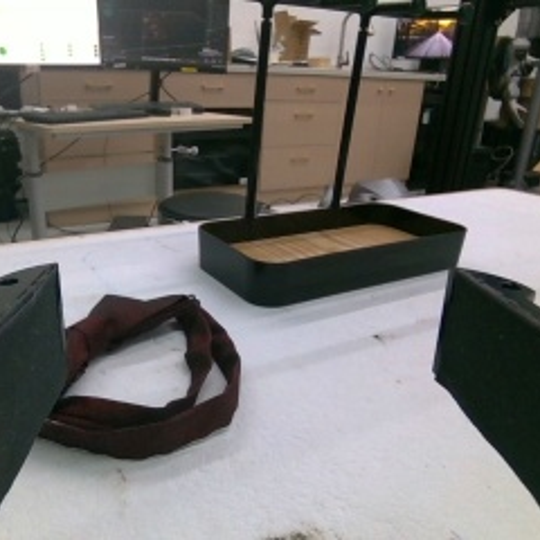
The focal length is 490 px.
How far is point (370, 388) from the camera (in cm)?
23.1
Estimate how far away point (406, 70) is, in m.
3.41
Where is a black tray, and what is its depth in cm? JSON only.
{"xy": [329, 273], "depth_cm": 32.0}
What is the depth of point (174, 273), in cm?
36.3
